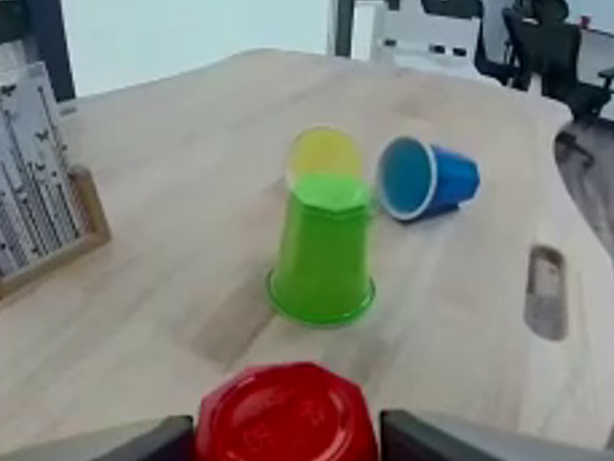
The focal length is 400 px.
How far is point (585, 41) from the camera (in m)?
2.629
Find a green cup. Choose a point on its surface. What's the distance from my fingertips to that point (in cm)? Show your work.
Where the fingertips would meet: pixel (304, 398), depth ~ 11.0 cm
Green cup: pixel (323, 285), depth ~ 23.3 cm
Forward = object depth - fingertip depth = 23.3 - 11.0 = 12.3 cm
Right of the fingertips ~ 1.9 cm
Down from the fingertips ~ -1.1 cm
Total distance = sqrt(forward**2 + right**2 + down**2) = sqrt(12.3**2 + 1.9**2 + (-1.1)**2) = 12.5 cm
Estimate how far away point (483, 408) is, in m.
0.191
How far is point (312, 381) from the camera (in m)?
0.108
